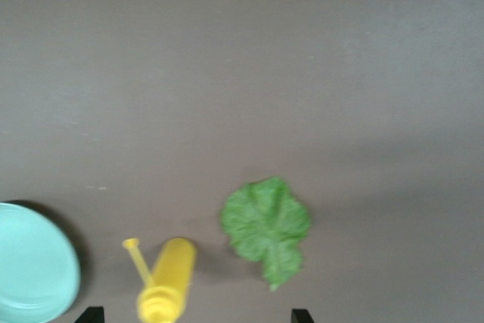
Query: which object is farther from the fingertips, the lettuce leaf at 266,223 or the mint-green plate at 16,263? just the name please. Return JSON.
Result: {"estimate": "mint-green plate"}
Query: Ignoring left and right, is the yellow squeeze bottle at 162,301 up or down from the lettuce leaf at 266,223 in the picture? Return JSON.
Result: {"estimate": "down"}
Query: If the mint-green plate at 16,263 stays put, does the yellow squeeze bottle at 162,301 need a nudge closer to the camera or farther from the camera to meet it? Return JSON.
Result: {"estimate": "farther"}
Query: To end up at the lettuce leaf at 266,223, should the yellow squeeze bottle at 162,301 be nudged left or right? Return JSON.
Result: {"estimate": "right"}
